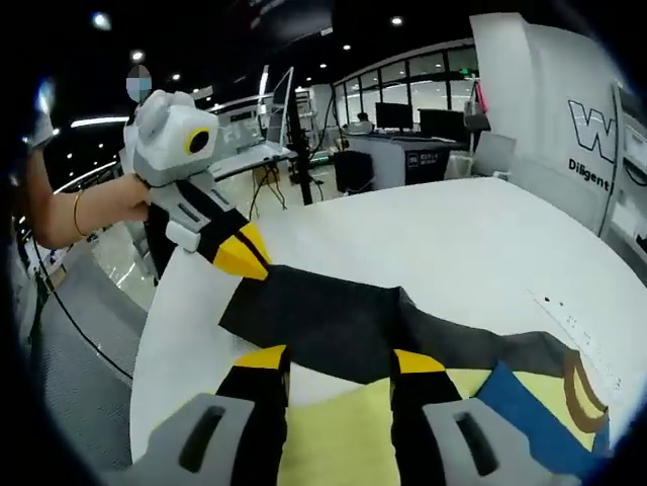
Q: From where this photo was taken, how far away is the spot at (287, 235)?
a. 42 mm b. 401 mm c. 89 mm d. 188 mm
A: b. 401 mm
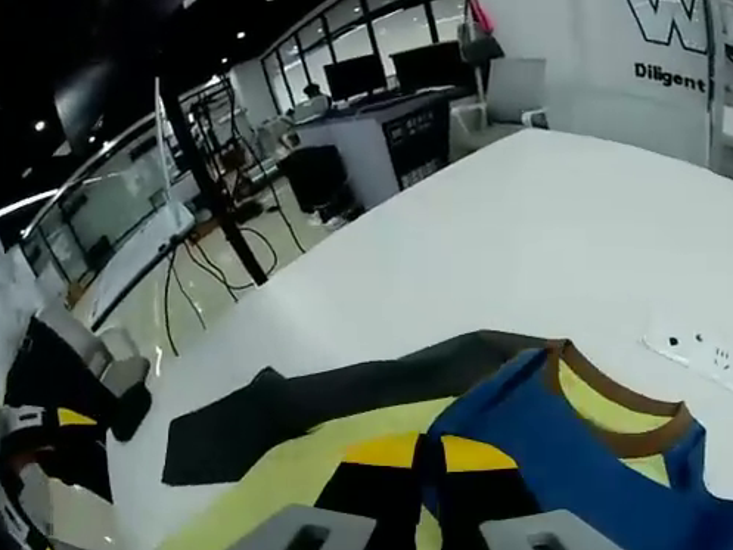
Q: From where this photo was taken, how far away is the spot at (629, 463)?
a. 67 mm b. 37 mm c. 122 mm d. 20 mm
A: c. 122 mm
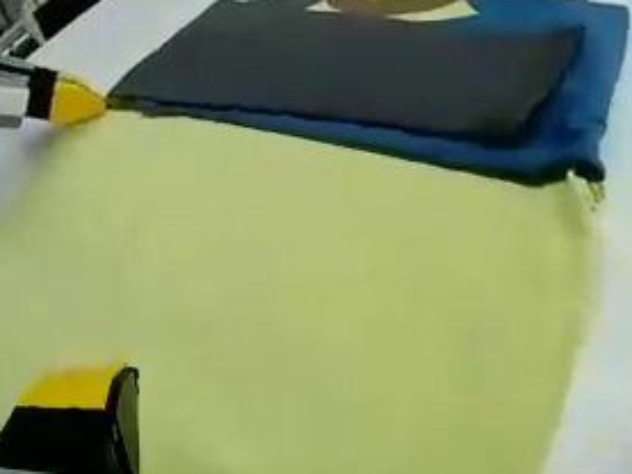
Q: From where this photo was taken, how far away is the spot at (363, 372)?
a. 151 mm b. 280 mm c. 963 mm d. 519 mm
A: a. 151 mm
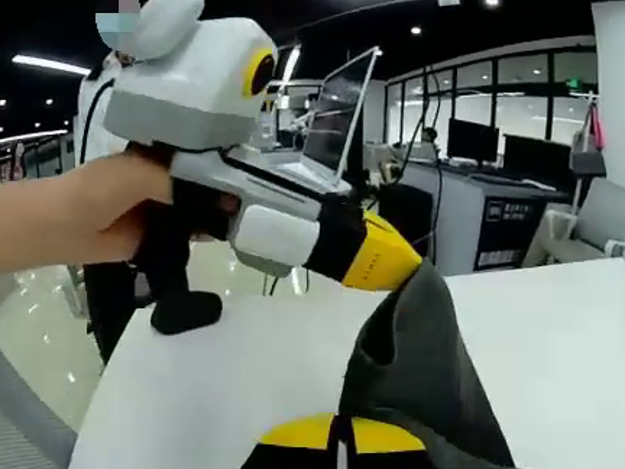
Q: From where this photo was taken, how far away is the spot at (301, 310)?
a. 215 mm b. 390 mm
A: b. 390 mm
